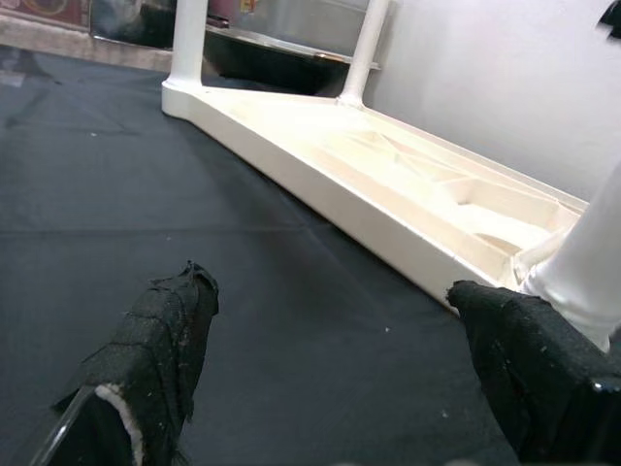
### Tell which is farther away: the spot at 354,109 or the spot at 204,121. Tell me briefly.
the spot at 354,109

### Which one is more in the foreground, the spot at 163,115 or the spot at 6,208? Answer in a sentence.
The spot at 6,208 is nearer the lens.

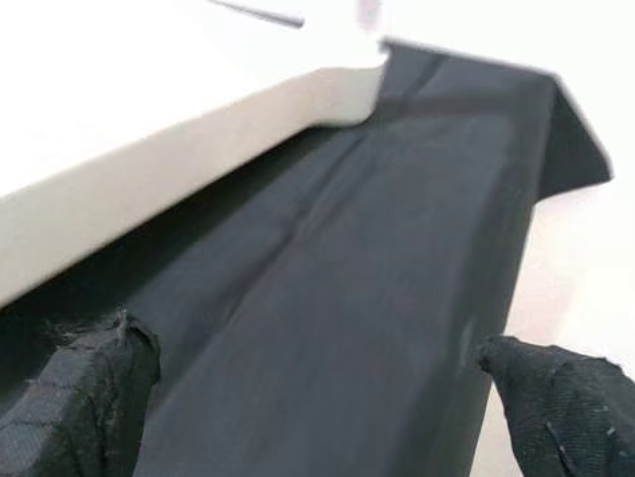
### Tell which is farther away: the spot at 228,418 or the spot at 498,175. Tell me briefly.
the spot at 498,175

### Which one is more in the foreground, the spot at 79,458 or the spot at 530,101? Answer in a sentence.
The spot at 79,458 is nearer the lens.

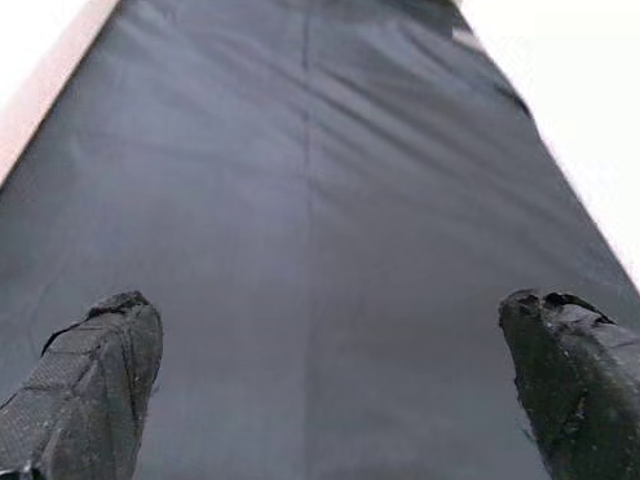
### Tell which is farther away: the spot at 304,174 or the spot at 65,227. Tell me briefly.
the spot at 304,174

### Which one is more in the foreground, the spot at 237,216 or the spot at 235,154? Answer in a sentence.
The spot at 237,216 is nearer the lens.

